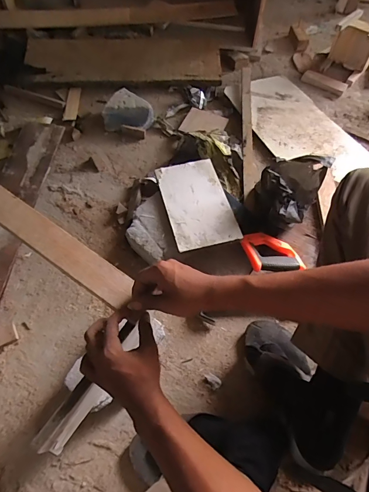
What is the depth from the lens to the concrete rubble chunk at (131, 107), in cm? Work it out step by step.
Edges: (102, 112), (153, 112)
Physical size across the line of sight ≈ 15.9 cm
Size in pixels = 153 - 102 = 51 px
Focal length ≈ 330 px
Distance from the camera = focal length · physical size / size in pixels = 330 · 15.9 / 51 = 102.9 cm
